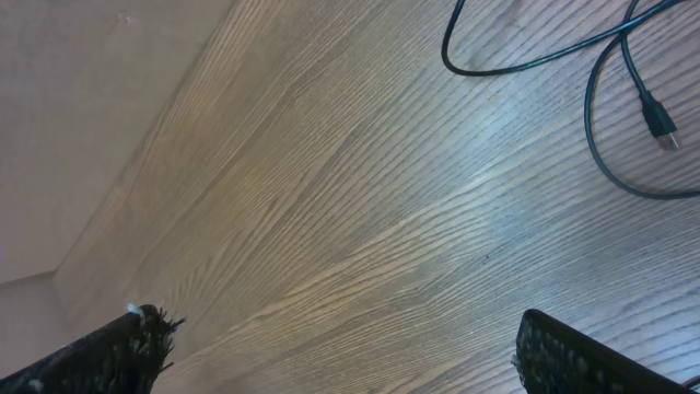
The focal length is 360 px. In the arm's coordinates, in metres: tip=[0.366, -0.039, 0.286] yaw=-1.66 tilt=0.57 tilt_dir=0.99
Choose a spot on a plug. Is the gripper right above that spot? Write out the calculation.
Plug: at (658, 118)
Spot straight below the gripper: (496, 187)
Gap right in the picture ≈ 0.116 m
Gap up in the picture ≈ 0.066 m
Picture right, in the arm's axes = (cos(yaw), sin(yaw)) = (cos(-1.66), sin(-1.66)) = (-0.089, -0.996)
Picture up, in the arm's axes = (-sin(yaw), cos(yaw)) = (0.996, -0.089)
Move = gap right × picture right + gap up × picture up = 0.116 × (-0.089, -0.996) + 0.066 × (0.996, -0.089) = (0.055, -0.121) m
Target = tip + move = (0.366, -0.039) + (0.055, -0.121) = (0.421, -0.160) m
Distance to move = √(0.055² + (-0.121)²) = 0.133 m
Lined up (within 0.02 m)? 0.133 ≥ 0.02, so no
